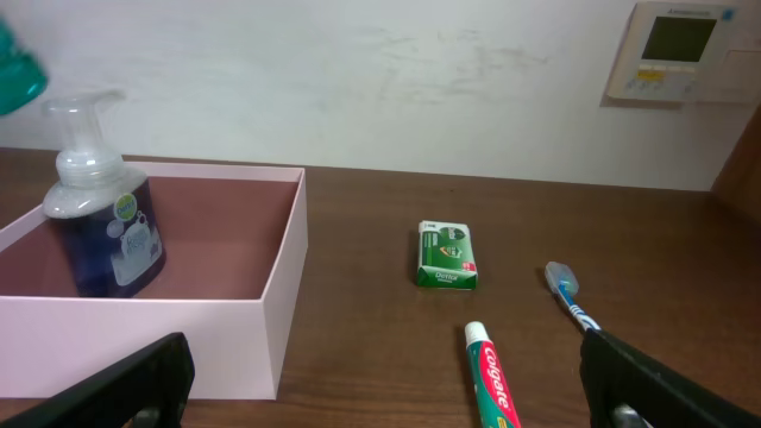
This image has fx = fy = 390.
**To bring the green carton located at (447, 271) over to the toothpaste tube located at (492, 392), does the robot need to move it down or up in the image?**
down

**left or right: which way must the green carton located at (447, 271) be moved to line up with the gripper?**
left

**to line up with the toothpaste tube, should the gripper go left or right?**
right

